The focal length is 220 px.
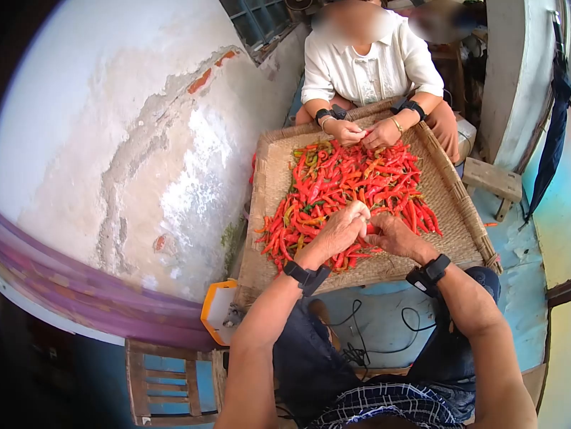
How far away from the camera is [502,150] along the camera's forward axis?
1.864 feet

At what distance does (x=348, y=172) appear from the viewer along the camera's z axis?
659 mm

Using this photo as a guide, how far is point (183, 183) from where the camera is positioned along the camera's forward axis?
2.383 ft

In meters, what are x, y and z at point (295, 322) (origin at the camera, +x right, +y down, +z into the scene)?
(0.015, 0.214, 0.400)

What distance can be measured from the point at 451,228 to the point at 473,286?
240mm

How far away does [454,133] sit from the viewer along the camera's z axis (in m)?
0.54

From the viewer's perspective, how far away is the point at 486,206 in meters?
0.68

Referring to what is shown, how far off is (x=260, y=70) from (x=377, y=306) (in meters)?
1.44

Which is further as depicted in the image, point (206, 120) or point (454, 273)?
point (206, 120)

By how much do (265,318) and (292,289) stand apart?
0.07 metres

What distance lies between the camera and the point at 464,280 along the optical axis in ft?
0.83

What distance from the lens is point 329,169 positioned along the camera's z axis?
705mm

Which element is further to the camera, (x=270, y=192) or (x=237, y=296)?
(x=270, y=192)

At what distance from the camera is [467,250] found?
1.233 feet

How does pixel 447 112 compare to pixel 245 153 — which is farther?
pixel 245 153

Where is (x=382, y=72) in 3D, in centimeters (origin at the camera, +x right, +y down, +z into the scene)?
(30.2, -48.2, 56.6)

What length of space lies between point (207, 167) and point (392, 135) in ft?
2.24

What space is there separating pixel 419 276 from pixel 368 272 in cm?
15.9

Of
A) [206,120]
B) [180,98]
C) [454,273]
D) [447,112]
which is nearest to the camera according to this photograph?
[454,273]

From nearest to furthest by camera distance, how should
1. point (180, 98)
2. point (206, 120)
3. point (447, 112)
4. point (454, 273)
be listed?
point (454, 273)
point (447, 112)
point (180, 98)
point (206, 120)

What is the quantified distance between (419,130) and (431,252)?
0.43 metres

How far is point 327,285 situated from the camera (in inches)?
20.01

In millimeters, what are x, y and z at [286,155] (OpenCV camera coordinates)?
(2, -229, 834)
